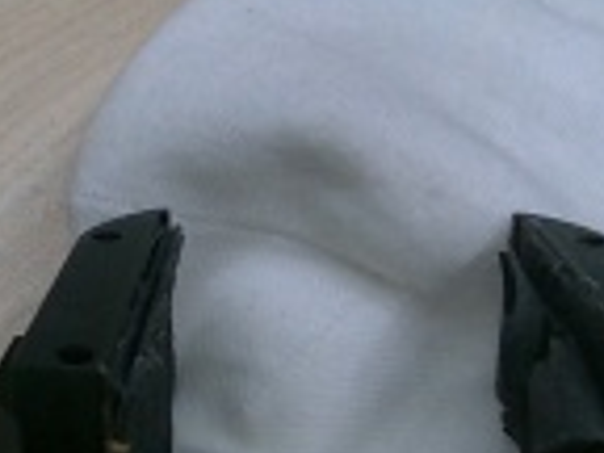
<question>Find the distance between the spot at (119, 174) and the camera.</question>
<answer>102 mm</answer>
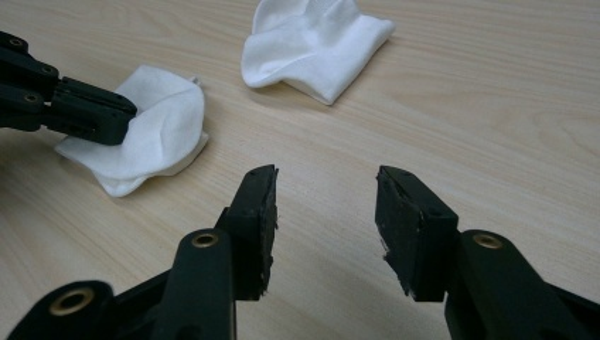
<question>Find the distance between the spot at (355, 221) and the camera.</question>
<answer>150 mm</answer>
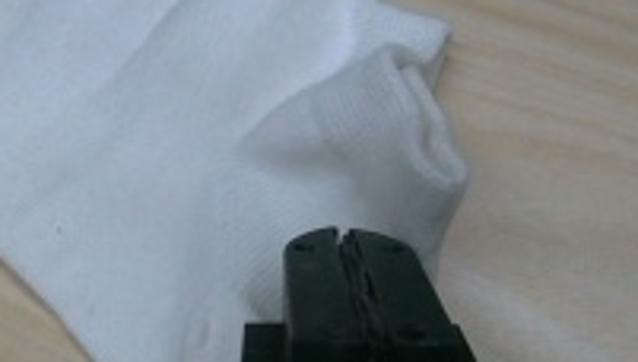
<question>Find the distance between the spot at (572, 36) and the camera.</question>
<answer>145 mm</answer>
